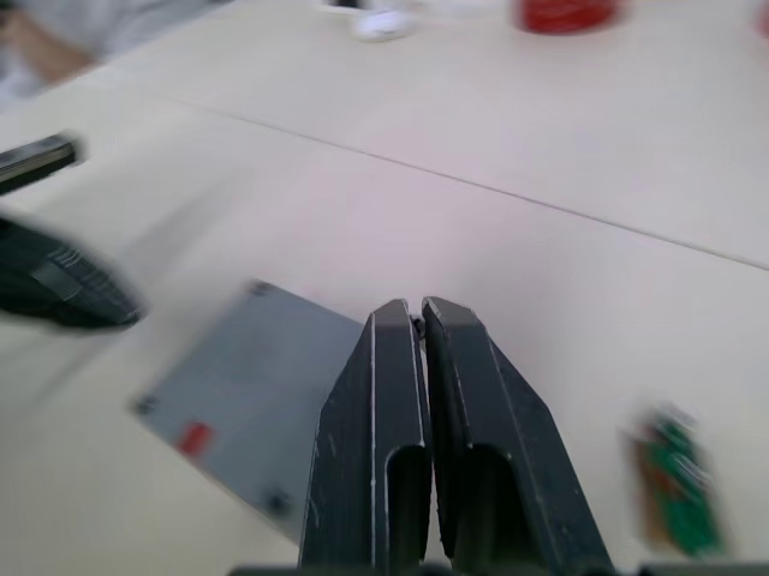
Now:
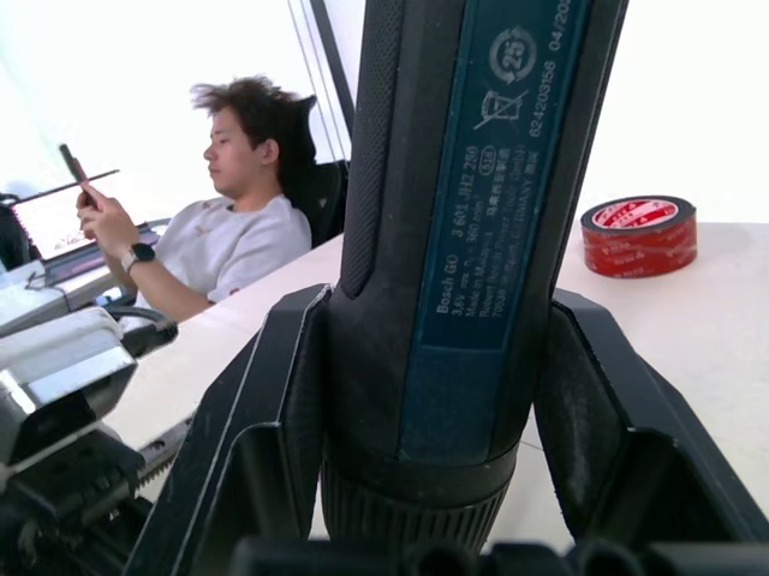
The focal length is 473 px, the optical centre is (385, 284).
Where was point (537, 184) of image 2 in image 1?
moved
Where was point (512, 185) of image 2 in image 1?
moved
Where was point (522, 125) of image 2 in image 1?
moved
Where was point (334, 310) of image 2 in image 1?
on the gripper
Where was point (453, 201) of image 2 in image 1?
moved
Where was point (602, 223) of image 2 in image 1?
out of view
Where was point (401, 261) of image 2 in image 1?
moved
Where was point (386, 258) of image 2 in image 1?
moved
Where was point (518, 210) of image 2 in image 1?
moved
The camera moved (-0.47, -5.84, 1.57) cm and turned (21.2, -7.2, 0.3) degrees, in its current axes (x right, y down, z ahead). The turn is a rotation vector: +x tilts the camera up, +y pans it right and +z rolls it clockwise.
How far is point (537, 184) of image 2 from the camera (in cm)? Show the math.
Same point in image 1: it moved, so can't triangulate
Depth ≈ 6.3 cm
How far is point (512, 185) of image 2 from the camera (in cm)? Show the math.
Same point in image 1: it moved, so can't triangulate
Depth ≈ 6.2 cm
